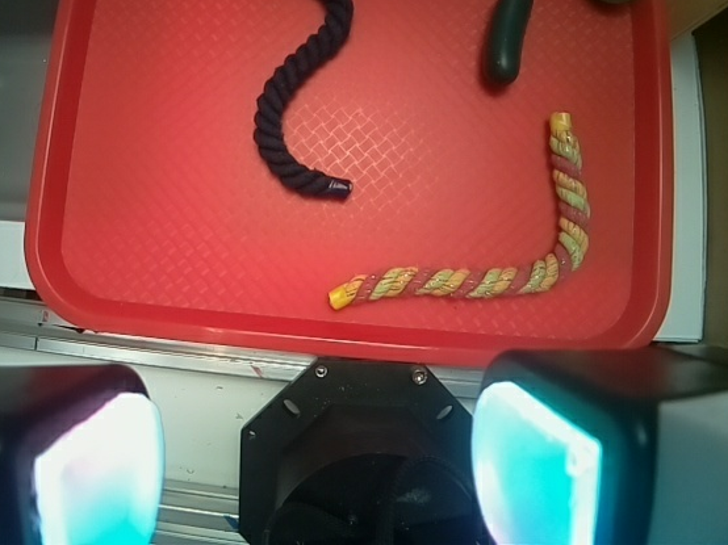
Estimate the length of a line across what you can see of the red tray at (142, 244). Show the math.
True size ≈ 41.0 cm
Opposite edges: (38, 140), (670, 140)
Apparent size = 670 - 38 = 632 px
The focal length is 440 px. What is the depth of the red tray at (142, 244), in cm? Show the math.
Distance = focal length × true size / apparent size = 440 × 41.0 / 632 = 28.5 cm
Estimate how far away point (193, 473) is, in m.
0.27
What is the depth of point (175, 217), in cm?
28.0
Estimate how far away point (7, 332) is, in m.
0.28
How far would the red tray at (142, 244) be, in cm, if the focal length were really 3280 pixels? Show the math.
Distance = focal length × true size / apparent size = 3280 × 41.0 / 632 = 212.8 cm
